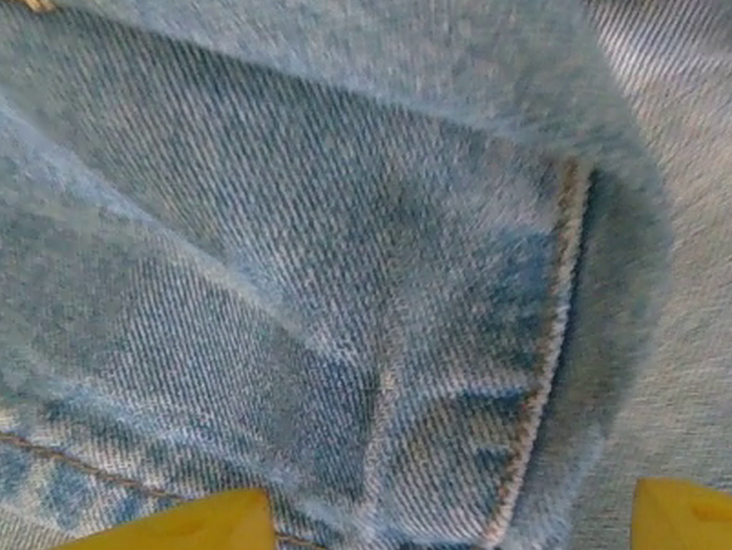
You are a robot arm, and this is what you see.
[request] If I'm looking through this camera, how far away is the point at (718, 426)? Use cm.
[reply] Maybe 10.8cm.
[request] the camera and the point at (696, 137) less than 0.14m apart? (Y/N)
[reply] Y
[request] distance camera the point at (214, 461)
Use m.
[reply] Depth: 0.135m.
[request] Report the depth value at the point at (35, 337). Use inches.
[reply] The camera is 5.6in from the point at (35, 337).
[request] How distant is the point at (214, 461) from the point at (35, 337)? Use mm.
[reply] My estimate is 43mm.
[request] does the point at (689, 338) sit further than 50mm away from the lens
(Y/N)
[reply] Y
